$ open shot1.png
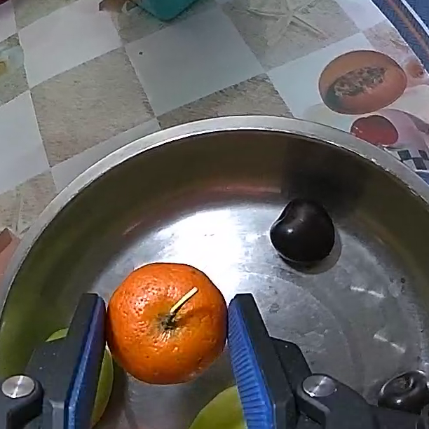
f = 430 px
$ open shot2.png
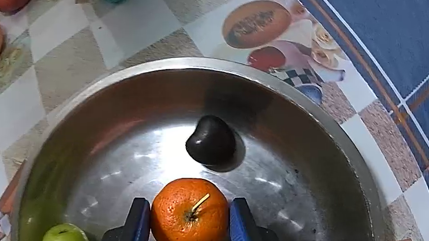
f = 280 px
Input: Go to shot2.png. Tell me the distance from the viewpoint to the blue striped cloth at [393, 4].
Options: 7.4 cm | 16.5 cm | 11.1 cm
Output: 16.5 cm
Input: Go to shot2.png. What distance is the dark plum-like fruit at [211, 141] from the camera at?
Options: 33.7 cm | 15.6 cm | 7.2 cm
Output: 15.6 cm
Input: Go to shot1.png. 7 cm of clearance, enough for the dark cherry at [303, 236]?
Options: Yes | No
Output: Yes
